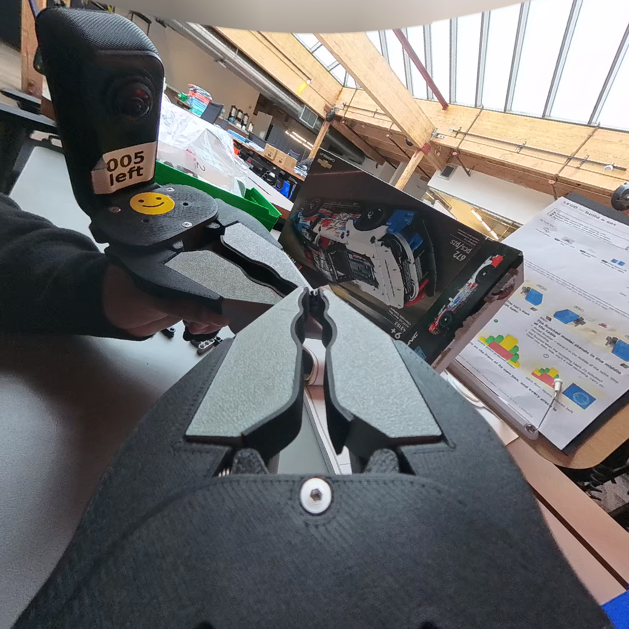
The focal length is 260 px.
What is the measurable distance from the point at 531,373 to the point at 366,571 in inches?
20.12

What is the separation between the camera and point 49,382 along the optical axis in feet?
0.641

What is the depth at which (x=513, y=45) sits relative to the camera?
14.547 ft

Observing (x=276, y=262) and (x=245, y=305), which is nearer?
(x=245, y=305)

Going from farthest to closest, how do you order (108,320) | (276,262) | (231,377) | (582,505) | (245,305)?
(582,505), (108,320), (276,262), (245,305), (231,377)

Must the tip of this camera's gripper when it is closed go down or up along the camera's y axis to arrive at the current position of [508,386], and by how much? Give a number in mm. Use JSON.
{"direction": "down", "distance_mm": 129}

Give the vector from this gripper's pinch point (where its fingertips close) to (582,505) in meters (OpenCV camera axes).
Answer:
(0.439, 0.326, 0.278)

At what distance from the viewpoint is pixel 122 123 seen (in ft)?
0.449

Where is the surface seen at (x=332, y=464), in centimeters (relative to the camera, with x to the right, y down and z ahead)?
(1.7, 14.1, 25.0)

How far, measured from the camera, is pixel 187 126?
22.19 inches

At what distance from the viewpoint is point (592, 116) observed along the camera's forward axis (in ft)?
14.724

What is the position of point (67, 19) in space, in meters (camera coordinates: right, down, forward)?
(-0.096, -0.115, 0.103)

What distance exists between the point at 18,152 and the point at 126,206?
1.073 m

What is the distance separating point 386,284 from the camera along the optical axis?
0.472 m

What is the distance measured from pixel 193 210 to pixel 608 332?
591 mm

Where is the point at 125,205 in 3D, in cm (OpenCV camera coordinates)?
(-11.9, -6.9, 16.6)

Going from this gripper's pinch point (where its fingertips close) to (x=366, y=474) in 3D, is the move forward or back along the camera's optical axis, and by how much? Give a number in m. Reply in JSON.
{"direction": "back", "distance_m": 0.098}

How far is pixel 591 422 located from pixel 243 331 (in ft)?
1.716

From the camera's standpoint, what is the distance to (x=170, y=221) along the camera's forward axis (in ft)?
0.546

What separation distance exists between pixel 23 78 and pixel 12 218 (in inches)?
177.15

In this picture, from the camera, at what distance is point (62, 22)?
10.2cm

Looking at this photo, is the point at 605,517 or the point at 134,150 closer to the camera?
the point at 134,150

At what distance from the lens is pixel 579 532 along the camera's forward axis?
0.363 meters

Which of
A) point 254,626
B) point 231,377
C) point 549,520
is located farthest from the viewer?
point 549,520

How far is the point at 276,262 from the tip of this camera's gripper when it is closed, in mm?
36

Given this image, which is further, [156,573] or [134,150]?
[134,150]

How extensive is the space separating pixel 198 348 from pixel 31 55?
4721mm
